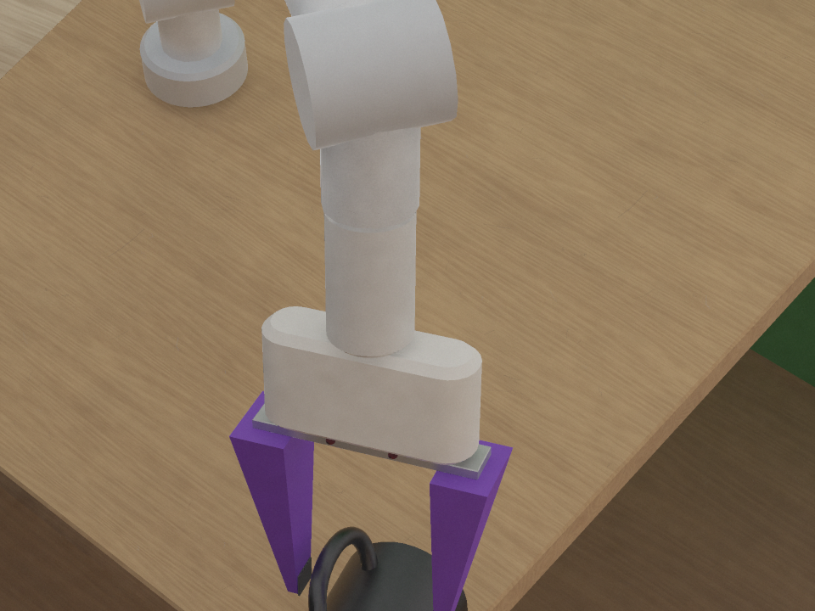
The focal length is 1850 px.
- Along the viewing direction, how far away is the spot at pixel (480, 519) (mm)?
- 937 mm
- How far is the spot at pixel (160, 571) located from the spot at pixel (292, 137) (mm)?
- 380 mm
- Estimate the distance between the camera and the spot at pixel (400, 339). In mm, please.
- 902 mm
- What distance is the spot at pixel (447, 96) from the camera at (mm)?
- 824 mm
